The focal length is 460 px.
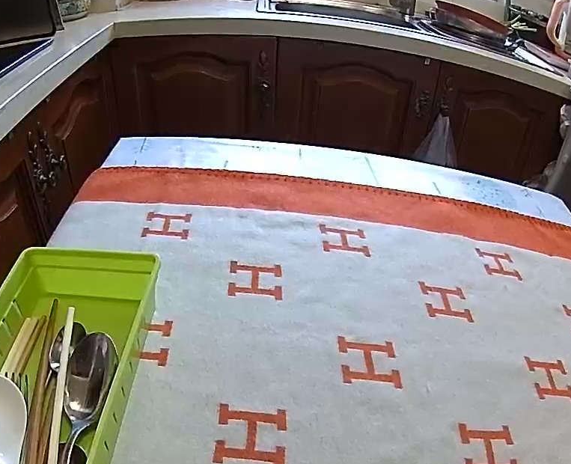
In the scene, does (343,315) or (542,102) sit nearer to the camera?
(343,315)

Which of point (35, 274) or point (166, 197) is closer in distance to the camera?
point (35, 274)

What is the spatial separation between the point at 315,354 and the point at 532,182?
3.490 ft

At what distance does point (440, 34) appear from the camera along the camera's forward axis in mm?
1071

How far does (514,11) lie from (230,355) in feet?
4.98

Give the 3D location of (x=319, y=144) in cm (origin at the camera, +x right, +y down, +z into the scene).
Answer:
(8.5, -21.0, 109.3)

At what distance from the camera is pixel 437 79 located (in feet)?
3.28

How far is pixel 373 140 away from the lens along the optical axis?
1.09 meters

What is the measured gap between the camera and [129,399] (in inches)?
11.29

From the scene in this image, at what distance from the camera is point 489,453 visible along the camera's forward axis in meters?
0.28

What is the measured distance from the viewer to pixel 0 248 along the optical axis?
52.6cm

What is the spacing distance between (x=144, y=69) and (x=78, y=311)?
77.4 centimetres

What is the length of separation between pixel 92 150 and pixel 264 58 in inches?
16.25

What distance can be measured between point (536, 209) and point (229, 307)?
482 mm

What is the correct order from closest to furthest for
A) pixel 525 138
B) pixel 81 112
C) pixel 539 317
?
pixel 539 317, pixel 81 112, pixel 525 138

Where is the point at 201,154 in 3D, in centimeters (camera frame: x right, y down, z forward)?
(-10.4, -10.2, 58.4)

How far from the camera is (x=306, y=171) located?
571 millimetres

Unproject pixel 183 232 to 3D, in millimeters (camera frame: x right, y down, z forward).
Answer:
(-98, -1, 444)

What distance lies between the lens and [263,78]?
0.99m

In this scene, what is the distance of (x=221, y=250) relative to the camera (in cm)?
42.6

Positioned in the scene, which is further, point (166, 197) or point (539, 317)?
point (166, 197)

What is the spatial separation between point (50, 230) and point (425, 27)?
108.4cm

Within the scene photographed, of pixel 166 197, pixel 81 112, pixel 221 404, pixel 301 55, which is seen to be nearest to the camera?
pixel 221 404
